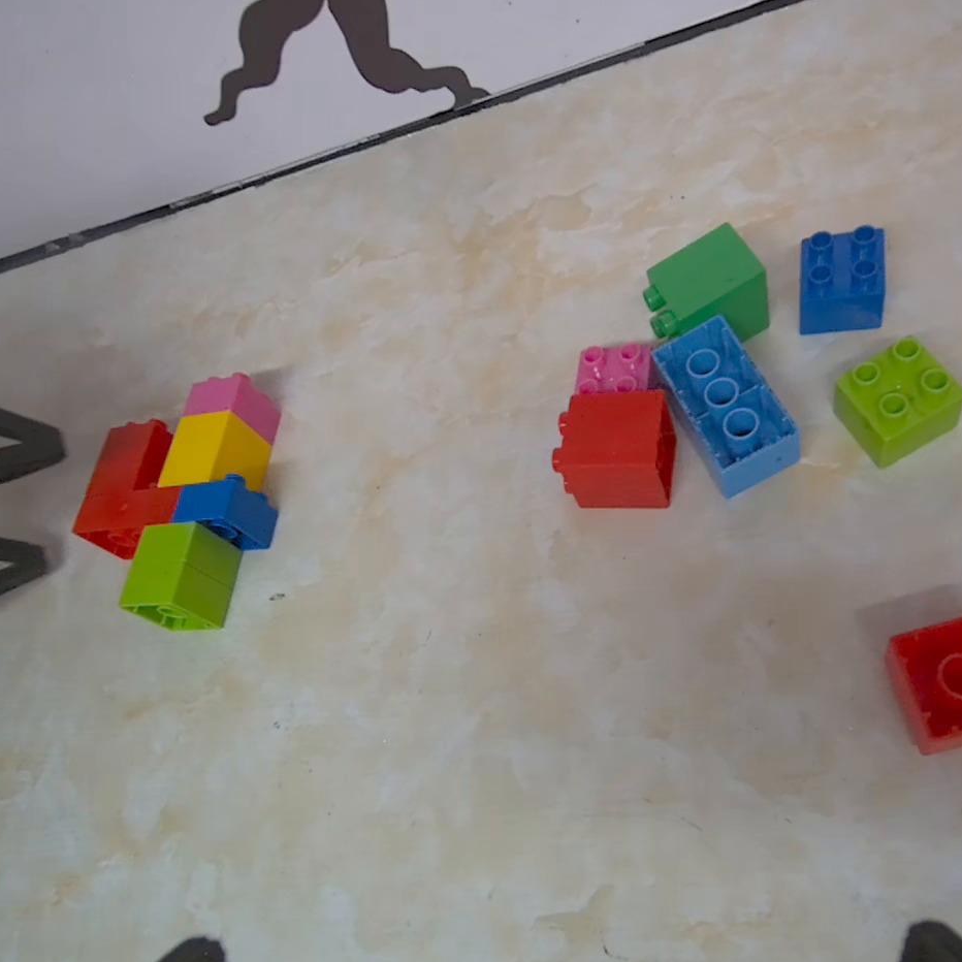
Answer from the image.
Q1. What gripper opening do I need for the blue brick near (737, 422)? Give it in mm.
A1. roughly 35 mm

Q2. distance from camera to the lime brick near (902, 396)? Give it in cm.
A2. About 24.5 cm from the camera.

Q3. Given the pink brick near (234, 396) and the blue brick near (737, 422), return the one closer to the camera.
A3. That's the blue brick.

